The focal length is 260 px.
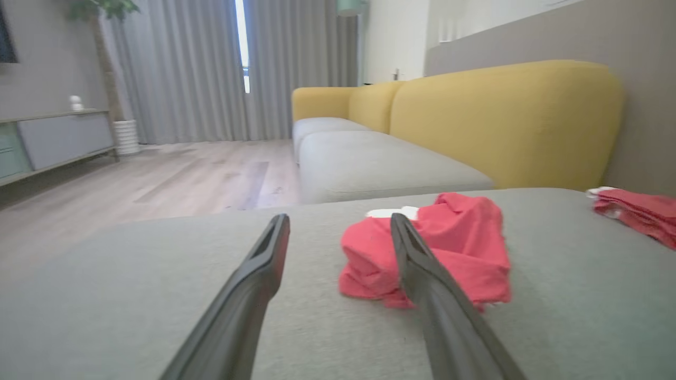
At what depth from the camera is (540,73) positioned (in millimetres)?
700

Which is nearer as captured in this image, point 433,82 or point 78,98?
point 433,82

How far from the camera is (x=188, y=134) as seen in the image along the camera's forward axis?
11.361 ft

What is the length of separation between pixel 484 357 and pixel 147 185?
7.340 feet

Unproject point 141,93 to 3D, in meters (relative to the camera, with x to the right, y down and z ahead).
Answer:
(-2.502, -1.379, 3.197)

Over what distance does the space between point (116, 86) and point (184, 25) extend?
1.113 meters

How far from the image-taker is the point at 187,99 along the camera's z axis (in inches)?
130.99

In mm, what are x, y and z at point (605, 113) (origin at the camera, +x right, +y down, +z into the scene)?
(744, -245, 684)

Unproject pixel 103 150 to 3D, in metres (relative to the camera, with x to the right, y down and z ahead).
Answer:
(-2.124, -0.464, 2.259)

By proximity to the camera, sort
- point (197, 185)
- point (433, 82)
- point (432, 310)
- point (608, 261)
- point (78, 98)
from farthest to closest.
point (78, 98) → point (197, 185) → point (433, 82) → point (608, 261) → point (432, 310)

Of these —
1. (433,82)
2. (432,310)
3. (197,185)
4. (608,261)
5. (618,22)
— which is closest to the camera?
(432,310)

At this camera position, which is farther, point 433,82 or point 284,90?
point 284,90

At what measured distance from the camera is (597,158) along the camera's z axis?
2.403 ft

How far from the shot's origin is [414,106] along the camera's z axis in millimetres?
1394

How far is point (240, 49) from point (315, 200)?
338.3cm

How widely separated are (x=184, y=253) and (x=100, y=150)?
272.5cm

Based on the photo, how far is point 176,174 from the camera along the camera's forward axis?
6.718 ft

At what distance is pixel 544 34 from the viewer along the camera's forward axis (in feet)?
3.121

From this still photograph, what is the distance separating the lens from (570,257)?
0.312 metres

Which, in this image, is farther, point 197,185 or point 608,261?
point 197,185

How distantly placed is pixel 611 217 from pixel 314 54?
368.2 centimetres

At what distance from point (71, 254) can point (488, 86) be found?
1134 mm

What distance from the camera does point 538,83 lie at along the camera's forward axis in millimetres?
696
